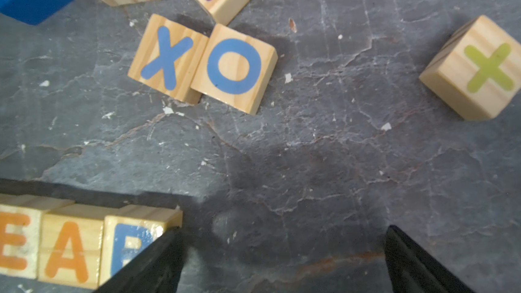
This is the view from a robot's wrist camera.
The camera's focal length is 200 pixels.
TCP aim correction toward the block located at <483, 66> ... right: 8cm, then up: 7cm
gripper translation to the cube located at <164, 66> ... left: 6cm, then up: 7cm, then forward: 3cm
